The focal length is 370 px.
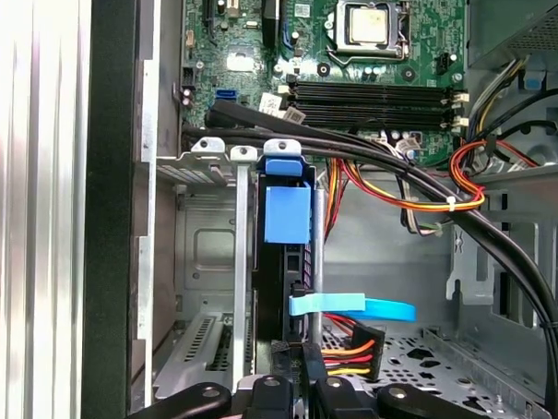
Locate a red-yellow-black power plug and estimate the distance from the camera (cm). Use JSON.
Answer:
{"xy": [353, 349], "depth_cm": 18.1}

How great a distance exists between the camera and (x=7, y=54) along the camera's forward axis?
0.316 meters

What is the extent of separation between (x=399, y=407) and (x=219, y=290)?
0.236m

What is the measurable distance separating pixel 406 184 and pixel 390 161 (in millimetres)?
24

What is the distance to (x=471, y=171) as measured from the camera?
0.305 metres

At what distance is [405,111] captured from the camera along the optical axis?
31.1 cm

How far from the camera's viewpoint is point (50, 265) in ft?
1.036

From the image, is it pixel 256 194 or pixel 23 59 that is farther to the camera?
pixel 23 59

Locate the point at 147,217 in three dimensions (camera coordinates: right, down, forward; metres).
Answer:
(-0.057, 0.003, 0.158)

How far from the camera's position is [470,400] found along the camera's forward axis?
21.1 cm

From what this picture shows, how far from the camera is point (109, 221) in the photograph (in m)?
0.148

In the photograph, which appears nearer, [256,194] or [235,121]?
[256,194]

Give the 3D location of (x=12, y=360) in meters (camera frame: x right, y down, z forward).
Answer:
(-0.235, 0.133, 0.314)

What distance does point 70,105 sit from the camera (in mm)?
319

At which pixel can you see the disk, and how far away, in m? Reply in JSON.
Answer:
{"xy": [287, 218], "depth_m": 0.168}

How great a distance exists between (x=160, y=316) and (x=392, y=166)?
0.631ft

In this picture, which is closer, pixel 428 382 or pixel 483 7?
pixel 428 382

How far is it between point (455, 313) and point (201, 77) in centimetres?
30.7

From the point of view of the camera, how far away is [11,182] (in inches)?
12.41

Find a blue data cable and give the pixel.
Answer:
(366, 307)
